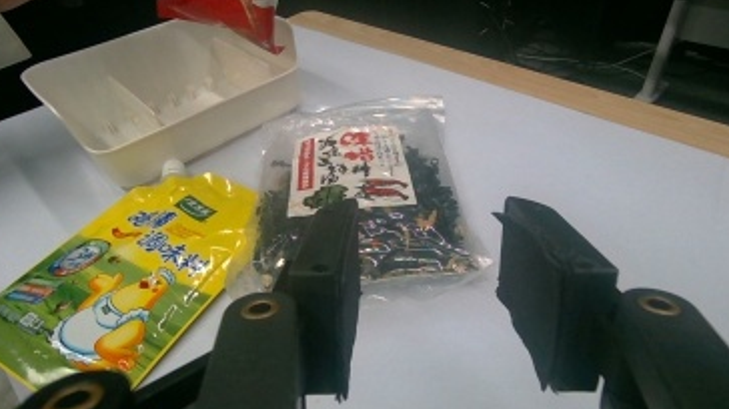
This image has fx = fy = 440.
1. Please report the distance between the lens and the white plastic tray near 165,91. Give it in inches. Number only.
20.2
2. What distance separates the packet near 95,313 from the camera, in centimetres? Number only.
29.1
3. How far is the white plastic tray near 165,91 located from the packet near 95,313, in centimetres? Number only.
30.9
